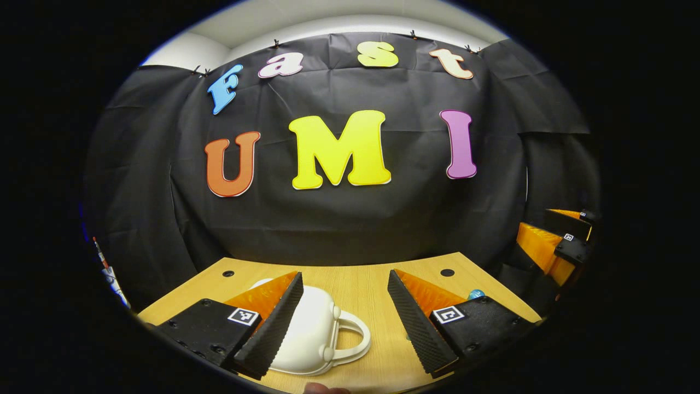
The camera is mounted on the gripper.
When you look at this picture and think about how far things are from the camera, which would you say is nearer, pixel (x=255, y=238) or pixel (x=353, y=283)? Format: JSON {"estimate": "pixel (x=353, y=283)"}
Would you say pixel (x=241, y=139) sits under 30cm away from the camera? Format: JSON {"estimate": false}
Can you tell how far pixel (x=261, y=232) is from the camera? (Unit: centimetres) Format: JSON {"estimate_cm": 57.8}
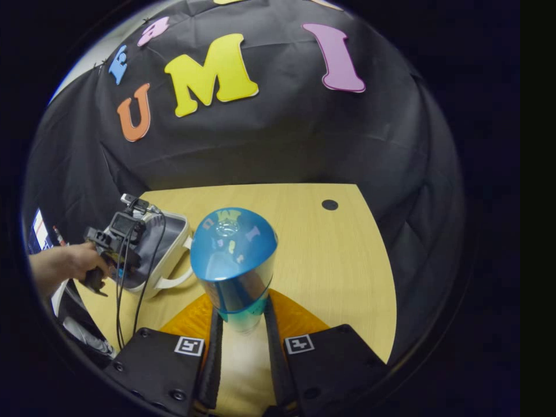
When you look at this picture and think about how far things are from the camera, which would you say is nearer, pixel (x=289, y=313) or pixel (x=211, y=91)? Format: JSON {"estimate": "pixel (x=289, y=313)"}
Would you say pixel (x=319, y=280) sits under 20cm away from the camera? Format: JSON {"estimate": false}
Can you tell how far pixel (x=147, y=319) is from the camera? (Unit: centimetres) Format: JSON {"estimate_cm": 29.6}
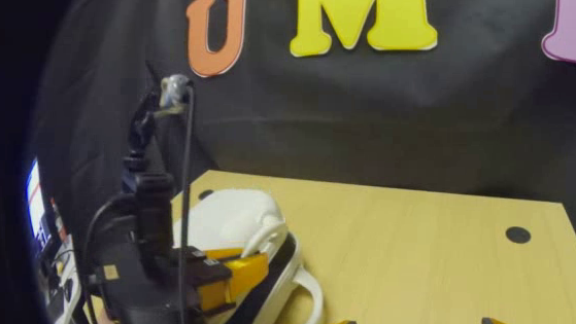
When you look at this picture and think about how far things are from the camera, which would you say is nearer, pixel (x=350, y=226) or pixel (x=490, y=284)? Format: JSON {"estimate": "pixel (x=490, y=284)"}
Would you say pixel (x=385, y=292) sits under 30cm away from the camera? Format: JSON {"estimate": false}
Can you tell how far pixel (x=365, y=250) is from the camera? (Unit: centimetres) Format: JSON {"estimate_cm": 63.9}
